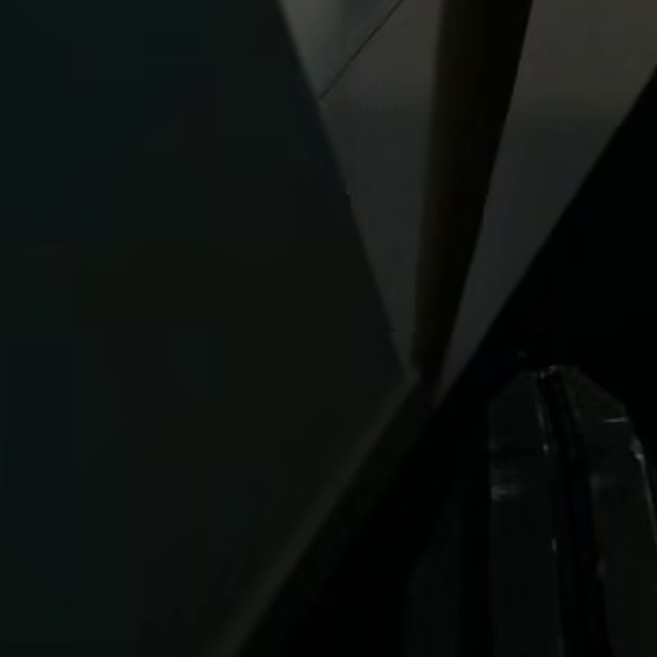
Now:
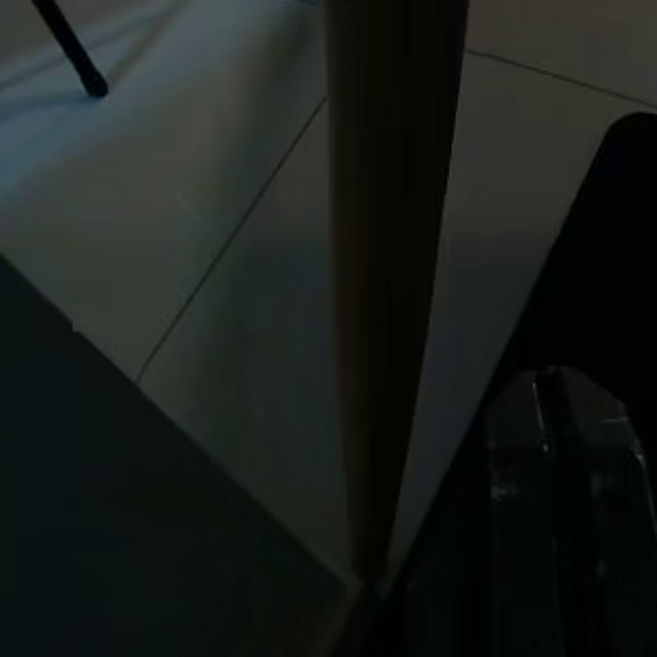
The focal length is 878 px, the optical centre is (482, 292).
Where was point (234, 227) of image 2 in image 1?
[330, 80]
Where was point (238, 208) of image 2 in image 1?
[335, 64]
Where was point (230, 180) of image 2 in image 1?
[330, 39]
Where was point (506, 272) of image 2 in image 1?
[577, 140]
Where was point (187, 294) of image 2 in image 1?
hidden
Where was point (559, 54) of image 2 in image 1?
out of view
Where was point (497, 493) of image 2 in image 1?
on the gripper
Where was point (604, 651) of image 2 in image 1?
on the gripper
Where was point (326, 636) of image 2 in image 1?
[384, 412]
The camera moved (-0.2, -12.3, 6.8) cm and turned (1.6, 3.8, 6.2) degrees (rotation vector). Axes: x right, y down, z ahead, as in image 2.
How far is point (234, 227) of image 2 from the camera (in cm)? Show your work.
Same point in image 1: (330, 80)
Lens distortion: small
Corrected for the turn = (330, 80) rotated by (-1.6, -3.8, -6.2) degrees = (249, 124)
Shift in y = 124 − 227 = -103 px
Pixels from centre = 124 − 292 = -168 px
Depth = (focal length × move down − pixels from centre × move ahead) / shift = (878 × (-12.3) − (-168) × 6.8) / (-103) = (-10799.4 − (-1142.4)) / (-103) = -9657 / (-103) = 93.8 cm
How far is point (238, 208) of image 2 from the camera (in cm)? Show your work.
Same point in image 1: (335, 64)
Lens distortion: small
Corrected for the turn = (335, 64) rotated by (-1.6, -3.8, -6.2) degrees = (253, 107)
Shift in y = 107 − 208 = -101 px
Pixels from centre = 107 − 292 = -185 px
Depth = (focal length × move down − pixels from centre × move ahead) / shift = (878 × (-12.3) − (-185) × 6.8) / (-101) = (-10799.4 − (-1258)) / (-101) = -9541.4 / (-101) = 94.5 cm
